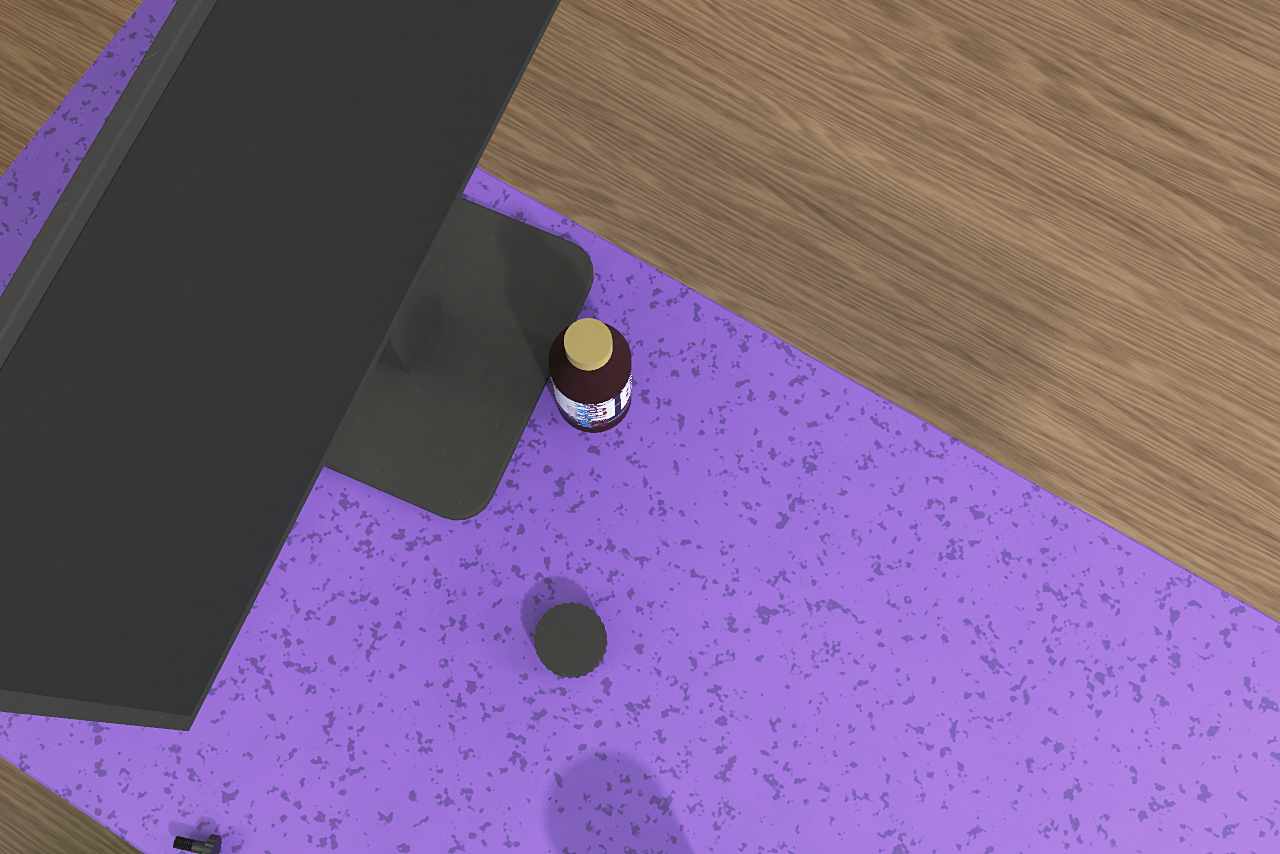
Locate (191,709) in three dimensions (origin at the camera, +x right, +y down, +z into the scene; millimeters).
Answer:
(-254, 160, 733)

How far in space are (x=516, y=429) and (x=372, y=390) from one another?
10.5 centimetres

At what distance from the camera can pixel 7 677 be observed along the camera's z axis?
1.694 ft

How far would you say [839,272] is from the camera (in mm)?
1898

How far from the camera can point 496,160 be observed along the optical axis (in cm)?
194.3

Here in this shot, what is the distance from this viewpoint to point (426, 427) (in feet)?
2.96

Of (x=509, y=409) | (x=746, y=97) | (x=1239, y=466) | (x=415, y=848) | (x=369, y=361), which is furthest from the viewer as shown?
(x=746, y=97)

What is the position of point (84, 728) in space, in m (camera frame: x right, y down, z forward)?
(-0.367, 0.199, 0.857)

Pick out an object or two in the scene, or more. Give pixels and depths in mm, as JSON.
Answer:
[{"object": "bottle", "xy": [591, 375], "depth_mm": 816}, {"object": "monitor", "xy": [259, 330], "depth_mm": 615}]

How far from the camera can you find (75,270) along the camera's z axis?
1.470ft

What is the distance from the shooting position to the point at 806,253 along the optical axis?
1906 millimetres

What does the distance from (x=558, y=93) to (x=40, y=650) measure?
5.129ft

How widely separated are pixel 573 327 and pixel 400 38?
8.86 inches

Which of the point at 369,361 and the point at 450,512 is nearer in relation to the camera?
the point at 369,361

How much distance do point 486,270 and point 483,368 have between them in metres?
0.07

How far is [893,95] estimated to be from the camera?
1974 mm

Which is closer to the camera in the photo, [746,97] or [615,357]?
[615,357]

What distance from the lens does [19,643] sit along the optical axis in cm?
51.5
